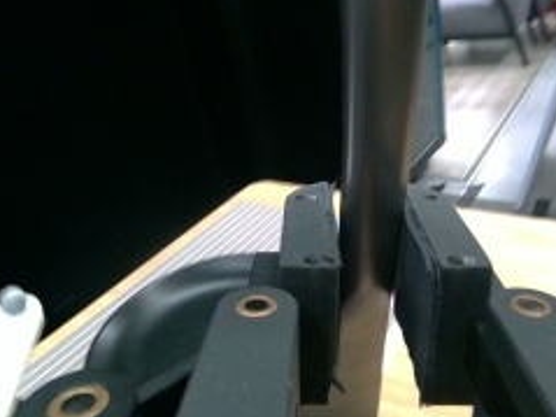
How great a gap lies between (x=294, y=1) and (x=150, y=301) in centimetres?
116.9

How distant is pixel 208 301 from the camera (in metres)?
0.50

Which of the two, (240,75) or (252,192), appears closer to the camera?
(252,192)

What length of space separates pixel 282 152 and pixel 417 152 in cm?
58.3

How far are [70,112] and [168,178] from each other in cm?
35.5

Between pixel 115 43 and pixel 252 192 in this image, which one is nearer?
pixel 252 192

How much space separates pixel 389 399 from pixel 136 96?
3.870ft

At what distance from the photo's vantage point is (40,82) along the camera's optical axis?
1.15 meters

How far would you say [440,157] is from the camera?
2.17m

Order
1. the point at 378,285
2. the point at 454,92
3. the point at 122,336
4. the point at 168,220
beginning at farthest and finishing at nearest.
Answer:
the point at 454,92
the point at 168,220
the point at 122,336
the point at 378,285

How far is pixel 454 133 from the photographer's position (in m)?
2.35

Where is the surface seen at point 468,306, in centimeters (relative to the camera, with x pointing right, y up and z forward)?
(2.8, -1.4, 7.2)

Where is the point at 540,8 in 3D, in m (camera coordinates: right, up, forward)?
(1.835, 1.398, 3.333)

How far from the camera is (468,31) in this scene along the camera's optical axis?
9.925ft

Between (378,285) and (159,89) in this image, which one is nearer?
(378,285)

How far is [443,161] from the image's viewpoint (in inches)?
83.38

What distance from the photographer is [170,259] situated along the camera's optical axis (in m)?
0.60

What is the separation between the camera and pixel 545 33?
11.291 ft

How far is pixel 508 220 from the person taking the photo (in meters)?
0.53

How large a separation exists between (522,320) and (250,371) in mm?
37

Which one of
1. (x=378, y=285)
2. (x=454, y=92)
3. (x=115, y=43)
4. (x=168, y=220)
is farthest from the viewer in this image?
(x=454, y=92)

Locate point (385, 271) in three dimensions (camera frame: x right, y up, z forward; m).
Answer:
(0.019, -0.011, 0.086)

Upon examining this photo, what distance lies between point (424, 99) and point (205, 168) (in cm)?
93.5
